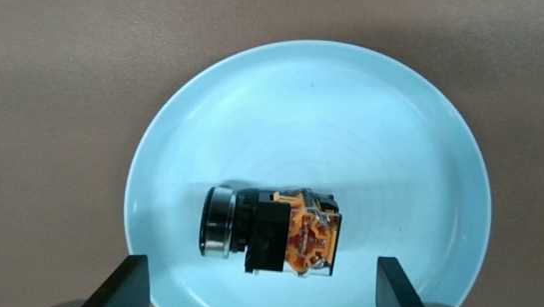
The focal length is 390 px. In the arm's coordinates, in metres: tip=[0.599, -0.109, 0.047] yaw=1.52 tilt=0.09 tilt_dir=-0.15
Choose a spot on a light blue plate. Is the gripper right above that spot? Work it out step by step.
Light blue plate: pixel (363, 87)
Spot straight below the gripper: (265, 252)
Error right in the picture ≈ 0.050 m
Error up in the picture ≈ 0.077 m
Picture right, in the arm's axes = (cos(yaw), sin(yaw)) = (cos(1.52), sin(1.52)) = (0.051, 0.999)
Picture up, in the arm's axes = (-sin(yaw), cos(yaw)) = (-0.999, 0.051)
Move = error right × picture right + error up × picture up = 0.050 × (0.051, 0.999) + 0.077 × (-0.999, 0.051) = (-0.074, 0.054) m
New position = tip + move = (0.599, -0.109) + (-0.074, 0.054) = (0.525, -0.055) m
Length of the move = √((-0.074)² + 0.054²) = 0.092 m
Lined up (within 0.02 m)? 0.092 ≥ 0.02, so no
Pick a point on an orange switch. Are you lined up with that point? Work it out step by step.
Orange switch: pixel (283, 232)
Spot straight below the gripper: (265, 252)
Error right in the picture ≈ 0.008 m
Error up in the picture ≈ 0.010 m
Picture right, in the arm's axes = (cos(yaw), sin(yaw)) = (cos(1.52), sin(1.52)) = (0.051, 0.999)
Picture up, in the arm's axes = (-sin(yaw), cos(yaw)) = (-0.999, 0.051)
Move = error right × picture right + error up × picture up = 0.008 × (0.051, 0.999) + 0.010 × (-0.999, 0.051) = (-0.010, 0.009) m
New position = tip + move = (0.599, -0.109) + (-0.010, 0.009) = (0.589, -0.100) m
Length of the move = √((-0.010)² + 0.009²) = 0.013 m
Lined up (within 0.02 m)? 0.013 < 0.02, so yes
